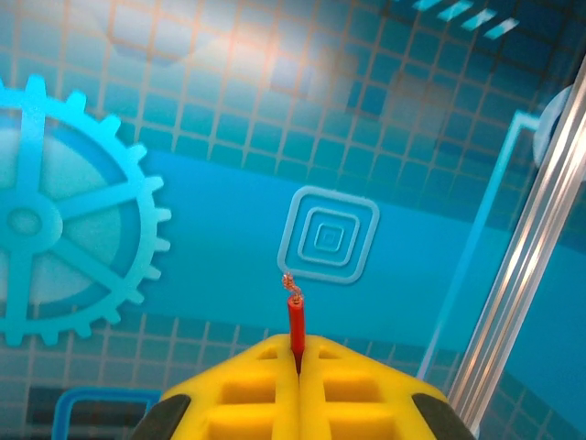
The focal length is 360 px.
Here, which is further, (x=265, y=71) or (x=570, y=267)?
(x=570, y=267)

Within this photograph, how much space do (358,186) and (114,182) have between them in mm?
271

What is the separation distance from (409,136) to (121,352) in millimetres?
431

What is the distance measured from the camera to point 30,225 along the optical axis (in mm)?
370

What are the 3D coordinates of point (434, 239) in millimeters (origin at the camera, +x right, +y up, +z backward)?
(184, -21, -470)

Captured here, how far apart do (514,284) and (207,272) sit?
15.88 inches

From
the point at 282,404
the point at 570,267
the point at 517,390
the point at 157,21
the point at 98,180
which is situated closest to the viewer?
the point at 282,404

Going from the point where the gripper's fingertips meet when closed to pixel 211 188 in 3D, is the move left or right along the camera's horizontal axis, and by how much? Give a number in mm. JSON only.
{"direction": "left", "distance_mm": 93}

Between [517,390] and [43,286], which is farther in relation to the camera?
[517,390]

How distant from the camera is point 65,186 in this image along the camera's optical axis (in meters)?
0.37

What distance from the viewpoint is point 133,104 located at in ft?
1.18

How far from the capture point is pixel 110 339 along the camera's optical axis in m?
0.42

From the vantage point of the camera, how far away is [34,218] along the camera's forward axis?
1.210ft

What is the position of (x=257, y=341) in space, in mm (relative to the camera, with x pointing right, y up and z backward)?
(-47, -152, -461)

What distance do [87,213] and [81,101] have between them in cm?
11.3

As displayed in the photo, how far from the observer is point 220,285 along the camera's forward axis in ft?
1.41

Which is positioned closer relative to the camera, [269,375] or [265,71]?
[269,375]

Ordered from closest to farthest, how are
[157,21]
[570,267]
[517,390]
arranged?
[157,21]
[570,267]
[517,390]

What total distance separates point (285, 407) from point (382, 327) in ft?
1.52

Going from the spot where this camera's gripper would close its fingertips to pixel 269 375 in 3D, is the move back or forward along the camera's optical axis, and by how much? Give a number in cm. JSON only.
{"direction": "back", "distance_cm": 2.1}

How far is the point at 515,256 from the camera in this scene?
1.580 feet

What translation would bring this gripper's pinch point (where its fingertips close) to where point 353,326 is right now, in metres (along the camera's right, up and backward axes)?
(0.079, -0.105, -0.391)

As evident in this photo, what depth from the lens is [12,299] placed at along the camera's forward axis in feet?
1.26

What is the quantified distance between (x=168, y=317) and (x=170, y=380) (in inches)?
3.52

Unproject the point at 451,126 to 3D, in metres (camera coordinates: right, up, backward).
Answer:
(0.191, 0.117, -0.431)

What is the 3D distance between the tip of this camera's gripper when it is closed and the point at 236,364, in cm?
2.3

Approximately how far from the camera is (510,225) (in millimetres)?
486
